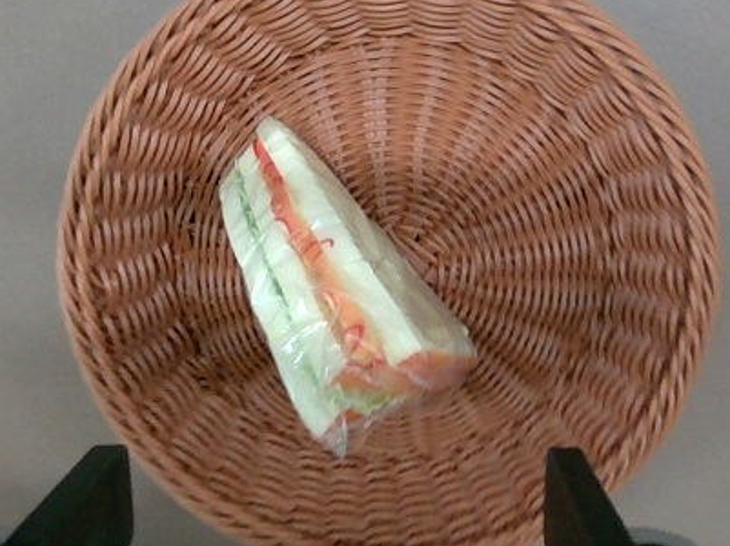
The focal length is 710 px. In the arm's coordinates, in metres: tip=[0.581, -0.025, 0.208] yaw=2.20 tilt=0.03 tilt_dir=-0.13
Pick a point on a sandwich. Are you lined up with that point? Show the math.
Sandwich: pixel (334, 297)
Where the gripper would land: (365, 334)
Error right in the picture ≈ -0.012 m
Error up in the picture ≈ 0.010 m
Picture right, in the arm's axes = (cos(yaw), sin(yaw)) = (cos(2.20), sin(2.20)) = (-0.589, 0.808)
Picture up, in the arm's axes = (-sin(yaw), cos(yaw)) = (-0.808, -0.589)
Move = error right × picture right + error up × picture up = -0.012 × (-0.589, 0.808) + 0.010 × (-0.808, -0.589) = (-0.001, -0.016) m
Goal = tip + move = (0.581, -0.025) + (-0.001, -0.016) = (0.580, -0.041) m
Distance to move = √((-0.001)² + (-0.016)²) = 0.016 m
Lined up (within 0.02 m)? 0.016 < 0.02, so yes
